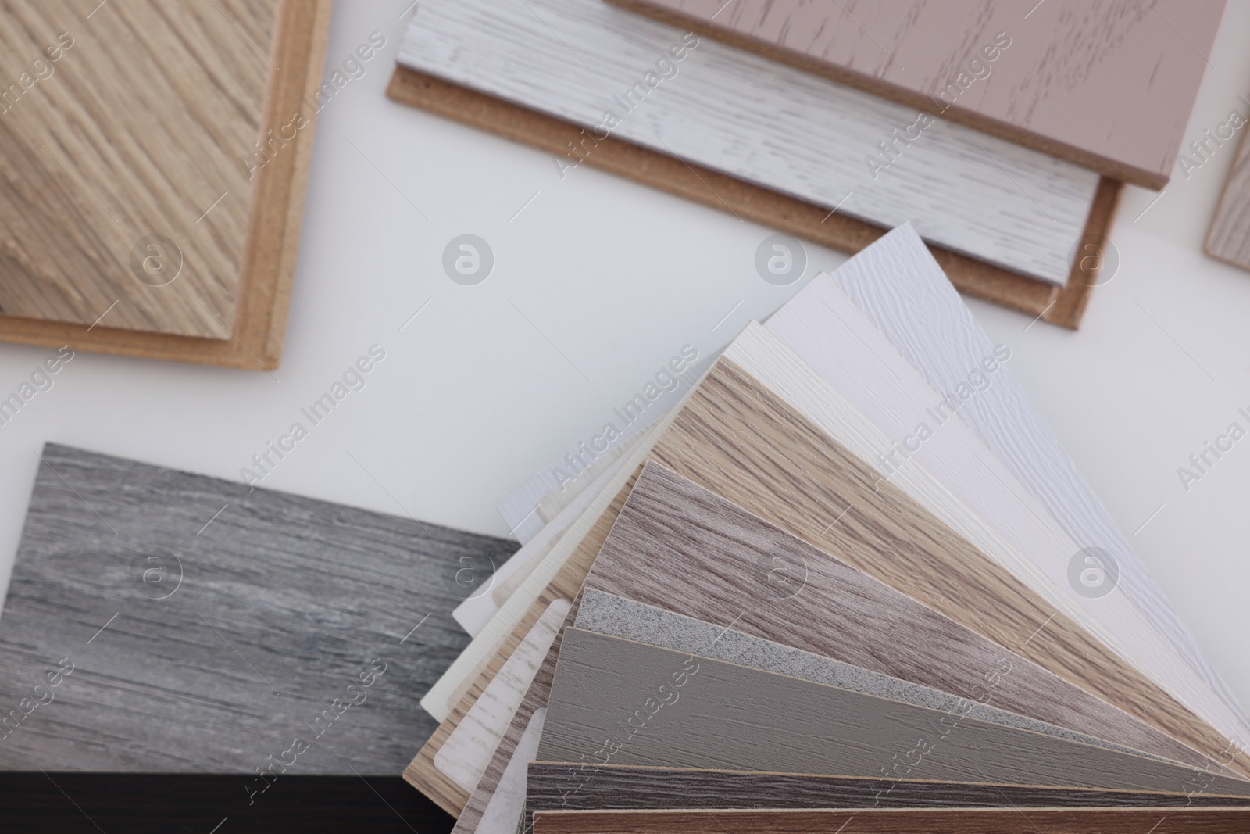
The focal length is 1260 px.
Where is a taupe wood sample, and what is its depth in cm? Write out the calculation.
Pixel: (830, 520)
Edge pixels: (599, 520), (1224, 739)
Size in pixels = sqrt((1224 - 599)^2 + (739 - 520)^2) = 662 px
True size: about 12.5 cm
Distance = focal length * true size / size in pixels = 1260 * 12.5 / 662 = 23.8 cm
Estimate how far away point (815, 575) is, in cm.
22.7
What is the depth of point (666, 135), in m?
0.28
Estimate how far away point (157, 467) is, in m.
0.28
